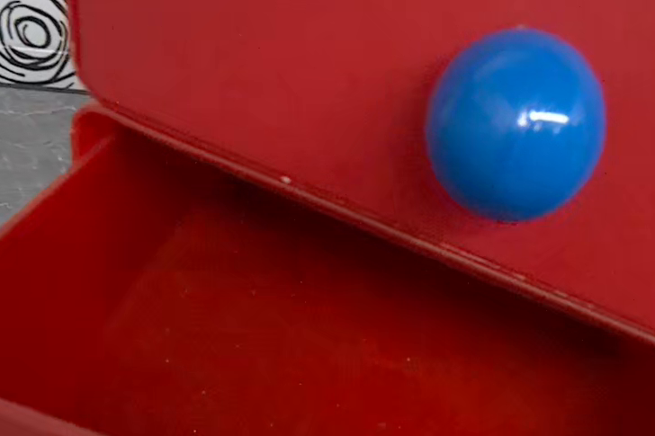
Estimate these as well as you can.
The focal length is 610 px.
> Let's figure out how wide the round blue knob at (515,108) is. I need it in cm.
2.8 cm
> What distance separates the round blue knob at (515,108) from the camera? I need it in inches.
3.6 in
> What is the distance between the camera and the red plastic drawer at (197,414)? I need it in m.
0.162 m
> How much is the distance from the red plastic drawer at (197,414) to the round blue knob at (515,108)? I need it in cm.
11.6 cm
